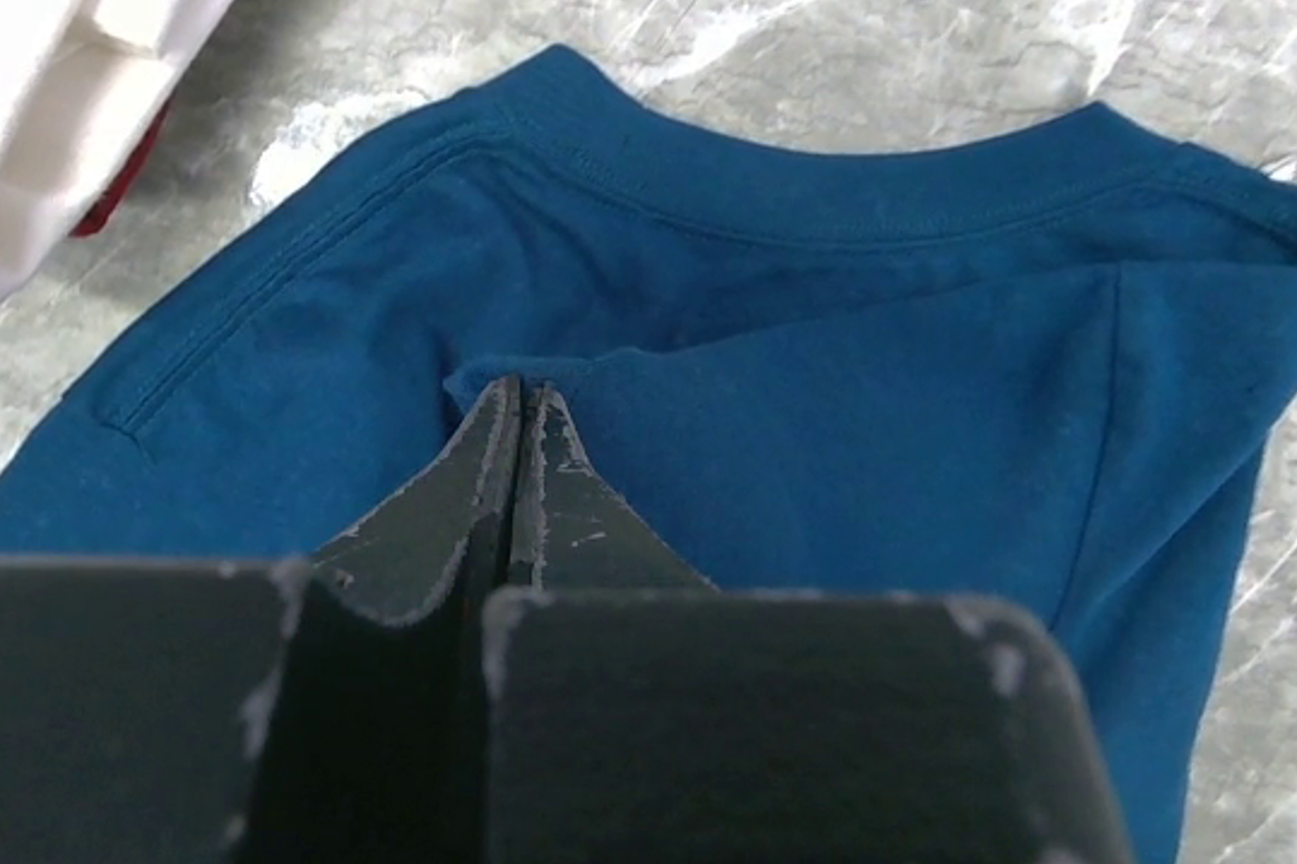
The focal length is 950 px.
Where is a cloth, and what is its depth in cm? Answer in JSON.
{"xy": [999, 364], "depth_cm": 22.1}
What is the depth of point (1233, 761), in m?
0.261
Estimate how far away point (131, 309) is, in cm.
22.7
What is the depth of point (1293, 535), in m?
0.258
